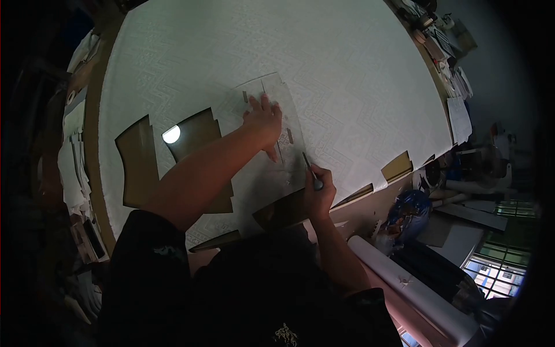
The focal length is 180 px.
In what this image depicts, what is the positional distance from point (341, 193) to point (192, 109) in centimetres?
47.2

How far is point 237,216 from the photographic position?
0.433 meters

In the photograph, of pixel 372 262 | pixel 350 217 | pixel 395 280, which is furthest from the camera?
pixel 350 217

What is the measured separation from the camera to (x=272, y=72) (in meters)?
0.456

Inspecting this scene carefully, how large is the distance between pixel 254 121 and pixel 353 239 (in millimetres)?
1399

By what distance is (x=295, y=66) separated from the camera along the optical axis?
1.530ft

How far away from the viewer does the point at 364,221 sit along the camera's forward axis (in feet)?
4.737

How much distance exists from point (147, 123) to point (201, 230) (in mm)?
350

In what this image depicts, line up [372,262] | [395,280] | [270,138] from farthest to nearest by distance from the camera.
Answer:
1. [372,262]
2. [395,280]
3. [270,138]

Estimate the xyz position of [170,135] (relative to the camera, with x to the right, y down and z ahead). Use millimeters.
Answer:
(-1188, -386, 1748)

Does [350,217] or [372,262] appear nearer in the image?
[372,262]

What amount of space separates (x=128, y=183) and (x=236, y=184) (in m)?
0.351

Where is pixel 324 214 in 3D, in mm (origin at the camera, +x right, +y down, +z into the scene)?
(117, 106, 396)

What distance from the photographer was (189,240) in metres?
0.416

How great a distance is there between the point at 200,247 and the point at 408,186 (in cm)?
200.3

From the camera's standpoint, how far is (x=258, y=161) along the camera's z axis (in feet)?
1.440

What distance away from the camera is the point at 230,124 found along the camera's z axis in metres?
0.446

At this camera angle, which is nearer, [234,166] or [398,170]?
[234,166]

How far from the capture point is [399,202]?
1.459 m

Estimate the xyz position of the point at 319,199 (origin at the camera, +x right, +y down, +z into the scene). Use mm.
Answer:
(98, 67, 381)

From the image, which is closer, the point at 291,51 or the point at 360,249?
the point at 291,51

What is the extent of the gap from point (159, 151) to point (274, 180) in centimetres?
33.0

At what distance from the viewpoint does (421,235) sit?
1.265 meters
